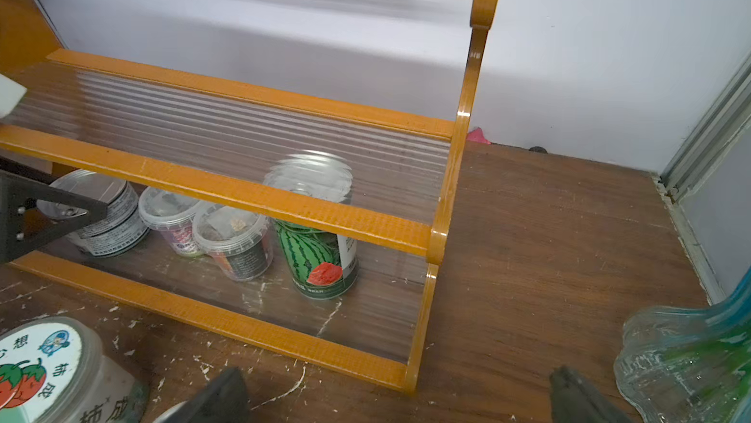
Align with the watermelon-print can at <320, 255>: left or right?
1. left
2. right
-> 1.
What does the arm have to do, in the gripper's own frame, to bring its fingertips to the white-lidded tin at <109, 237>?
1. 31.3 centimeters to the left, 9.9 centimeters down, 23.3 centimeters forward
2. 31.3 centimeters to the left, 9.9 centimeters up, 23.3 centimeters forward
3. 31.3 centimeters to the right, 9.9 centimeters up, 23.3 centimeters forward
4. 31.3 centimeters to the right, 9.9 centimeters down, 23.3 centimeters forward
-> 1.
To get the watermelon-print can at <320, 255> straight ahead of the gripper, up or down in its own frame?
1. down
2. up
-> 1.
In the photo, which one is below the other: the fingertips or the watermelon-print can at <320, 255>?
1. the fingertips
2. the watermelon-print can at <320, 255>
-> 1.
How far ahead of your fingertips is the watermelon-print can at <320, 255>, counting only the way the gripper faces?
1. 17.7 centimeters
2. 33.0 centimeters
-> 1.
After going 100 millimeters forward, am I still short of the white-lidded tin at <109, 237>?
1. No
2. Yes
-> 2.
